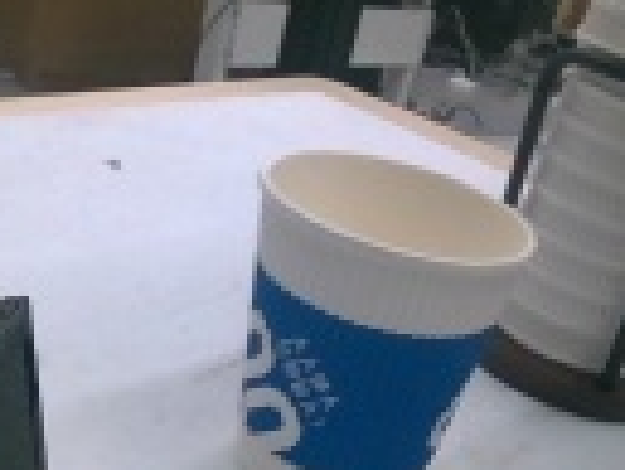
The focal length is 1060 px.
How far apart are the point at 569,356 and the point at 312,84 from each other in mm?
471

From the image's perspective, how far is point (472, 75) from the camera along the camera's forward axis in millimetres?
4182

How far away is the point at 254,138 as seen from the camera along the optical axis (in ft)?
2.082

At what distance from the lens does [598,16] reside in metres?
0.391

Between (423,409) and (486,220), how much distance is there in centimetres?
6.2

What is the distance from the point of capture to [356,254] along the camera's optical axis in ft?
0.861

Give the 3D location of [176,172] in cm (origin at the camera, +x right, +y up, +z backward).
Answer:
(-6.9, 3.1, -55.1)

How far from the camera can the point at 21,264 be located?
0.416 m

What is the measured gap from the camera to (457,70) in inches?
163.76

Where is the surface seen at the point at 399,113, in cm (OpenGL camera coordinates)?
(6.6, 8.8, -79.6)

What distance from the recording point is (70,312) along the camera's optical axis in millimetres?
388

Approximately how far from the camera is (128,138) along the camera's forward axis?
22.88 inches

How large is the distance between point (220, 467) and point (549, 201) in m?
0.172

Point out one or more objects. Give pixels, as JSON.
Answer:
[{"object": "black wire holder", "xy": [593, 370]}]
